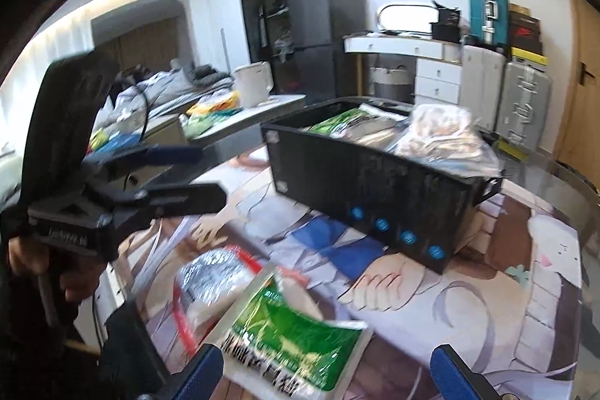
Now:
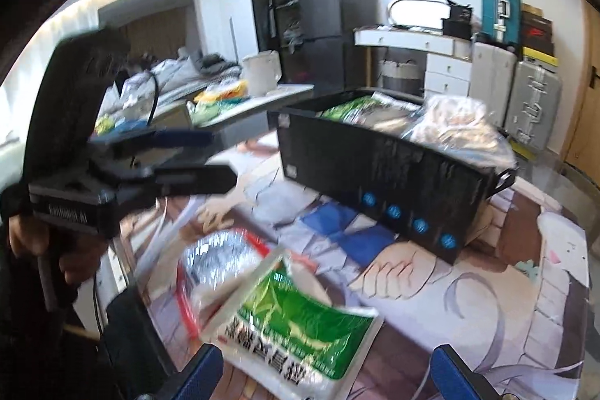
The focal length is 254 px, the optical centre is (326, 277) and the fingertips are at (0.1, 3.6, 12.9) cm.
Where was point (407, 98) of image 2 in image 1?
[394, 109]
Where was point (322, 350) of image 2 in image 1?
[313, 362]
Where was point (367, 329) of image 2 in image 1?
[356, 342]
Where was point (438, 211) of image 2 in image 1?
[425, 223]
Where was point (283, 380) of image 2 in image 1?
[276, 392]
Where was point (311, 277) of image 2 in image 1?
[302, 292]
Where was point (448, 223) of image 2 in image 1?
[435, 235]
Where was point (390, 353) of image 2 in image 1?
[380, 364]
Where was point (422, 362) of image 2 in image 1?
[411, 372]
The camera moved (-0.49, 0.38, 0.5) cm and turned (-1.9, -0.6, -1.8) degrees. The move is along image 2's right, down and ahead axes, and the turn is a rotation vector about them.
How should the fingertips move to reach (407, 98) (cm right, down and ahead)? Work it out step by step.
Match in image 1: (394, 109)
Lens distortion: too large to triangulate
Depth ~ 20.9 cm
Right of the camera ~ 8.6 cm
Down from the camera ~ -18.9 cm
Offset = (right, down, depth) - fingertips = (8.6, -18.9, 20.9) - (0.1, 3.6, 12.9) = (8.5, -22.5, 8.0) cm
Would closing now pinch that exact spot? no
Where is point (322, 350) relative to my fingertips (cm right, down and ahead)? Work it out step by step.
Match in image 1: (313, 362)
Lens distortion: small
With the camera's turn undone = (313, 362) rotated by (1.9, 0.6, 1.8) degrees = (313, 352)
Parallax in x = 313 - 322 = -9 px, too small to triangulate
Depth ~ 12.3 cm
Right of the camera = (x - centre x) * depth / focal length = (322 - 326) * 12.3 / 254 = -0.2 cm
Down from the camera = (y - centre y) * depth / focal length = (350 - 277) * 12.3 / 254 = 3.5 cm
Offset = (right, down, depth) - fingertips = (-0.2, 3.5, 12.3) - (0.1, 3.6, 12.9) = (-0.3, -0.1, -0.6) cm
Would closing now pinch that exact spot? yes
